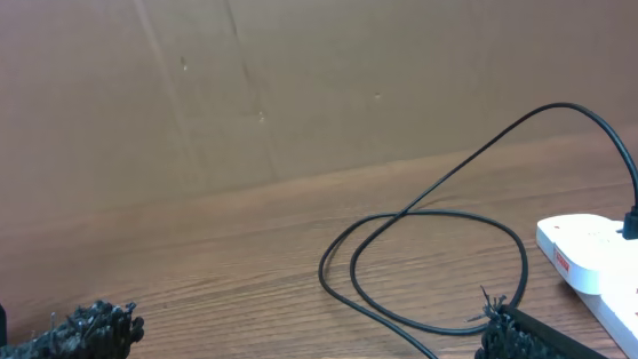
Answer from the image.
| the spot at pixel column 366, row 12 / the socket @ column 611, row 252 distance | 0.427 m |
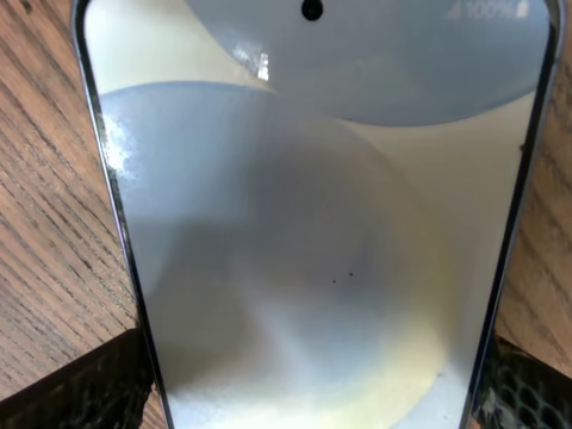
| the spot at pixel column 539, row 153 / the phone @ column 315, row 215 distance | 0.046 m |
